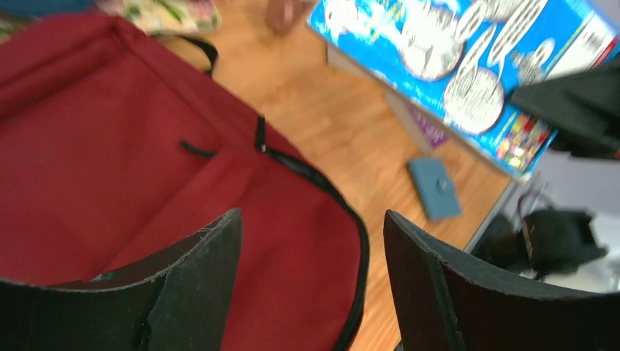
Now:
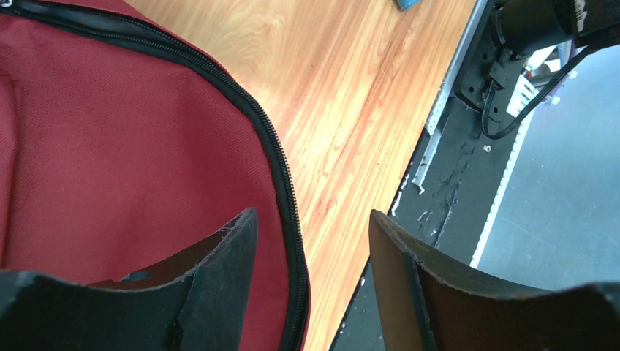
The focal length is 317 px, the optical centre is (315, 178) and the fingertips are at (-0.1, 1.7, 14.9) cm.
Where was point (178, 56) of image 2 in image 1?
[326, 188]
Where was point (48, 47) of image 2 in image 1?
[268, 168]
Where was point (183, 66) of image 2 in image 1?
[326, 193]
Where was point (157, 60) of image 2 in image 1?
[314, 187]
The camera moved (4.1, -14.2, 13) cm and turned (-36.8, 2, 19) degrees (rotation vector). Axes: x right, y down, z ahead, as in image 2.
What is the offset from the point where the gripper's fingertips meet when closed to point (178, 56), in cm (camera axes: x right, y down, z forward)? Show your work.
In image 1: (326, 188)
Lens distortion: small
With the camera's turn undone = (326, 188) rotated by (36.8, -2, -19) degrees = (279, -43)
Parallax in x = 279 − 178 = 101 px
Pixels from centre = 279 − 315 = -36 px
Depth = (focal length × move right − pixels from centre × move ahead) / parallax = (317 × 4.1 − (-36) × 13) / 101 = (1299.7 − (-468)) / 101 = 1767.7 / 101 = 17.5 cm
Right of the camera ≈ -7.7 cm
Down from the camera ≈ -6.8 cm
From the fingertips = (right, down, depth) − fingertips = (-7.7, -6.8, 17.5) − (-0.1, 1.7, 14.9) = (-7.6, -8.5, 2.6) cm
Would closing now pinch that exact spot? no
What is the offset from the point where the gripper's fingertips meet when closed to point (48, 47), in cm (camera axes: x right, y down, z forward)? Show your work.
In image 1: (268, 168)
Lens distortion: small
With the camera's turn undone = (268, 168) rotated by (36.8, -2, -19) degrees = (202, -45)
Parallax in x = 202 − 48 = 154 px
Pixels from centre = 202 − 315 = -113 px
Depth = (focal length × move right − pixels from centre × move ahead) / parallax = (317 × 4.1 − (-113) × 13) / 154 = (1299.7 − (-1469)) / 154 = 2768.7 / 154 = 18.0 cm
Right of the camera ≈ -15.4 cm
Down from the camera ≈ -7.6 cm
From the fingertips = (right, down, depth) − fingertips = (-15.4, -7.6, 18.0) − (-0.1, 1.7, 14.9) = (-15.3, -9.3, 3.1) cm
Would closing now pinch that exact spot? no
